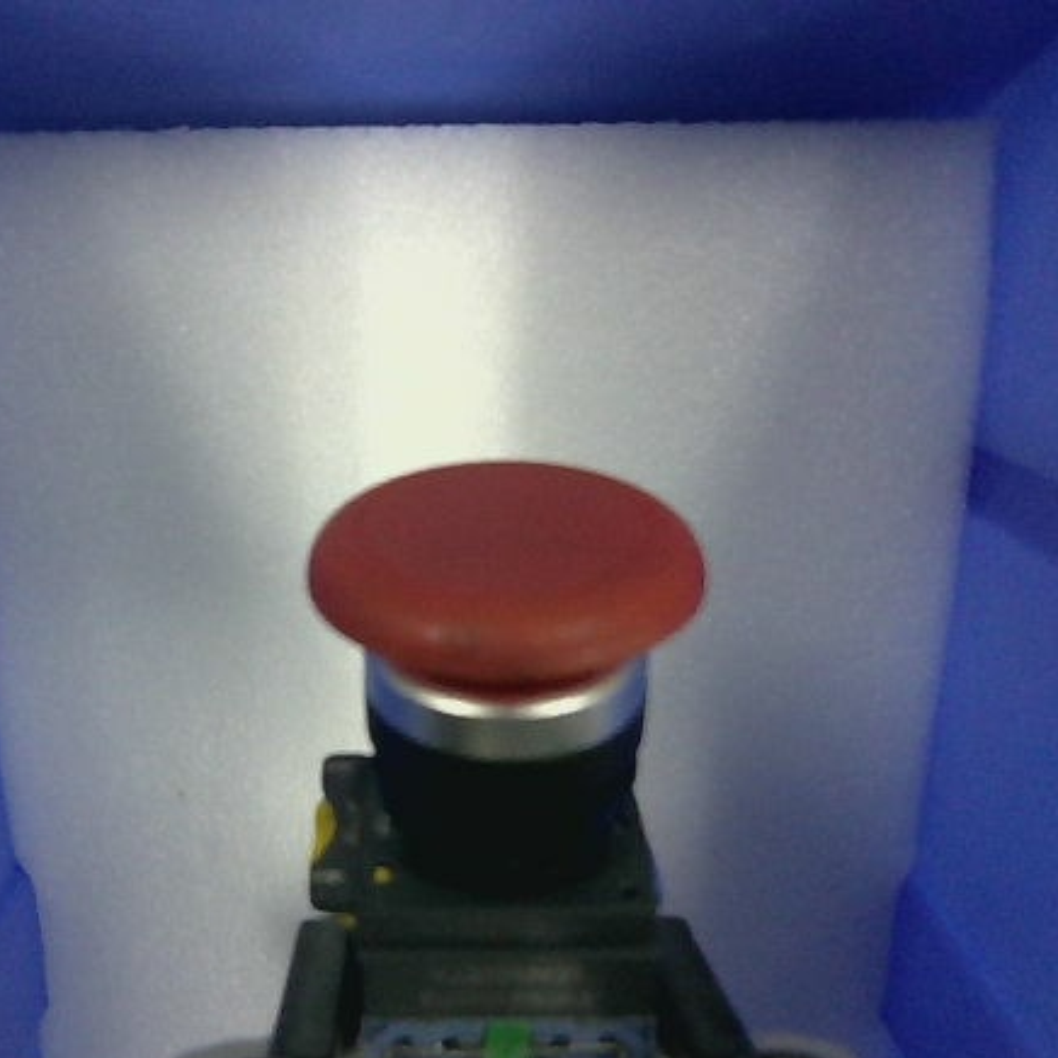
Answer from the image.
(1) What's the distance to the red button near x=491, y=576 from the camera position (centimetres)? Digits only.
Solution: 12.4
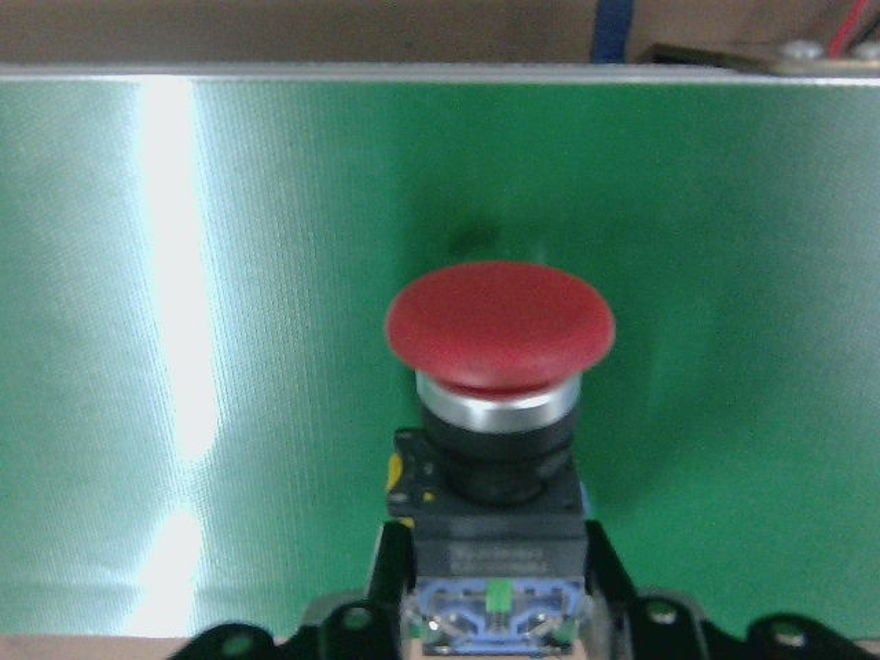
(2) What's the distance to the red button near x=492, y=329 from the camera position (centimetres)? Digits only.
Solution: 11.8
